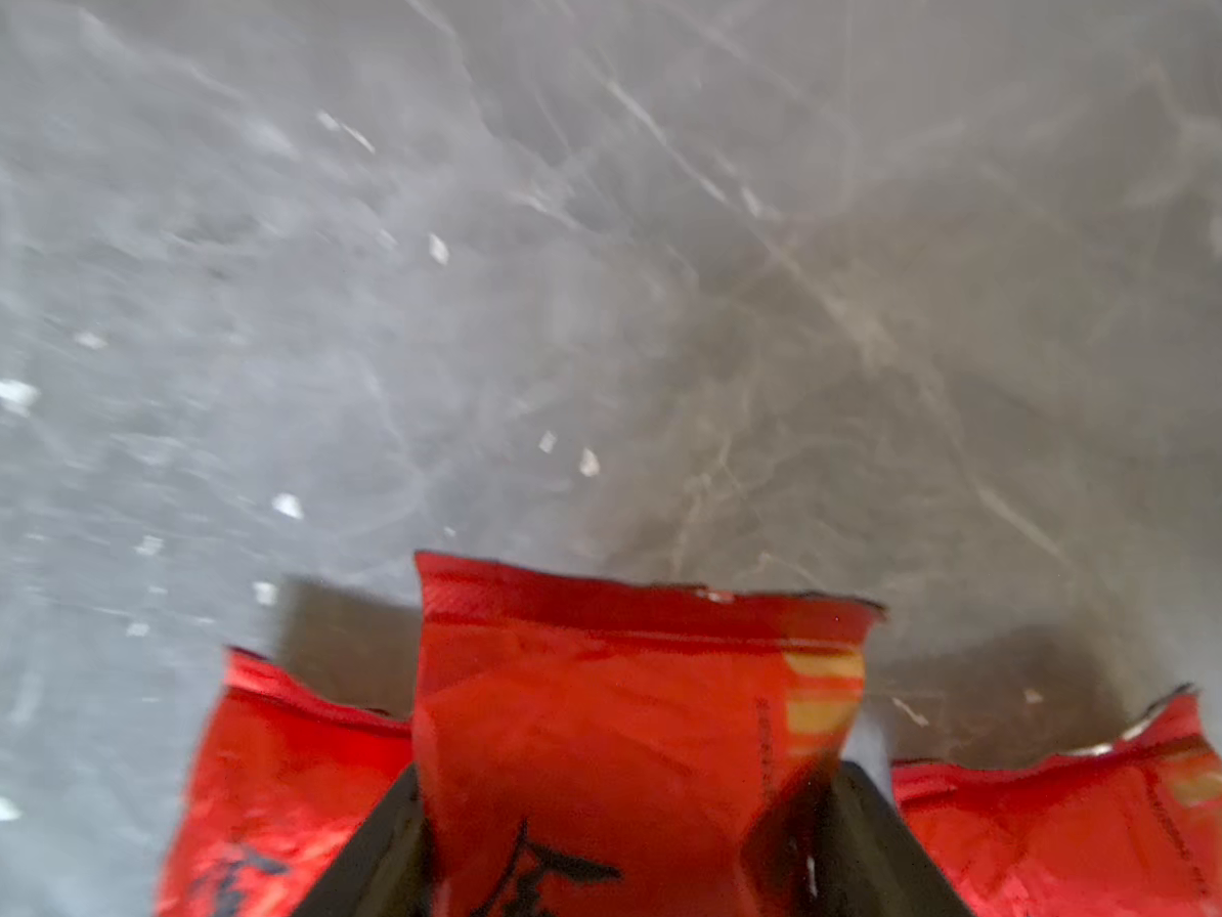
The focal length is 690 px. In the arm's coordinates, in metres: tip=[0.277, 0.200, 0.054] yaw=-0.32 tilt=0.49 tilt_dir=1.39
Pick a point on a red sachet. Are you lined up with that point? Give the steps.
Red sachet: pixel (658, 888)
Going straight down, the gripper lands at: (626, 797)
Error right in the image ≈ 0.004 m
Error up in the image ≈ -0.001 m
Image right, in the arm's axes = (cos(yaw), sin(yaw)) = (cos(-0.32), sin(-0.32)) = (0.949, -0.315)
Image up, in the arm's axes = (-sin(yaw), cos(yaw)) = (0.315, 0.949)
Move = error right × image right + error up × image up = 0.004 × (0.949, -0.315) + (-0.001) × (0.315, 0.949) = (0.003, -0.002) m
Goal = tip + move = (0.277, 0.200) + (0.003, -0.002) = (0.280, 0.198) m
Length of the move = √(0.003² + (-0.002)²) = 0.004 m
Lined up (within 0.02 m)? 0.004 < 0.02, so yes
